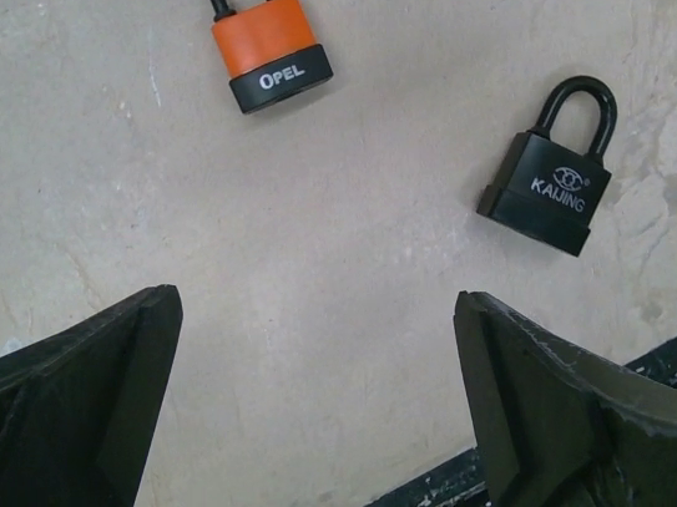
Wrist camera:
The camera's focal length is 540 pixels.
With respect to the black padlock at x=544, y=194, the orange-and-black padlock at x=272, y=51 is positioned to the left in the frame.
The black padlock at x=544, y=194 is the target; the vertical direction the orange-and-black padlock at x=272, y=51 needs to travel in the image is down.
